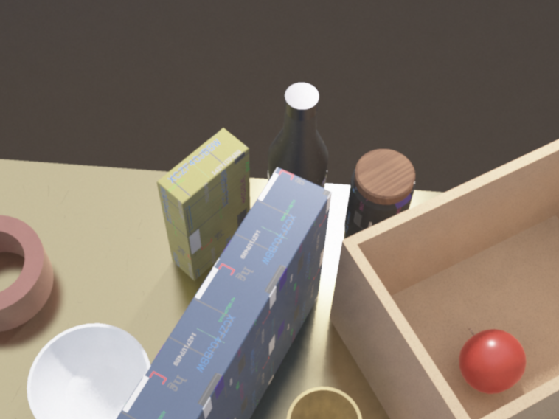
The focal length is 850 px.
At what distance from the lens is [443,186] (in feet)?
4.991

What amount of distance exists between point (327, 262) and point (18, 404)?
0.353 m

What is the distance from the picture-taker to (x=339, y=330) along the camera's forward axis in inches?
34.72

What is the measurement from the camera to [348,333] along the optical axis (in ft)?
2.808

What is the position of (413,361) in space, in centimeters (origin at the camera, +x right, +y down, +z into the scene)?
(11.2, 12.7, 71.0)

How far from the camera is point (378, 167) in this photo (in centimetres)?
85.7

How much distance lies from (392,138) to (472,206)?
0.605 meters

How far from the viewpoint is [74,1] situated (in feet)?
3.910

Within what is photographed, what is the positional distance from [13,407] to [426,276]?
17.65 inches

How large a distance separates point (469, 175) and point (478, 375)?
0.719m

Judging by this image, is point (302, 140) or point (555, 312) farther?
point (555, 312)

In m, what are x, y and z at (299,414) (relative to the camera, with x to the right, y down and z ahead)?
(0.019, 0.191, 0.791)

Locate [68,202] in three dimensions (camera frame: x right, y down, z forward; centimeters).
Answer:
(-24.1, -0.8, 96.7)

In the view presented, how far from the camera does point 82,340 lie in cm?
85.1

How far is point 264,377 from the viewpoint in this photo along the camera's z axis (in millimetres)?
815

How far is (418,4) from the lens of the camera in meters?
1.146

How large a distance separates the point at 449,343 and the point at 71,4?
71.2 cm

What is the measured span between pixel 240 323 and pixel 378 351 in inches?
6.99

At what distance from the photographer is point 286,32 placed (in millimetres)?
1213
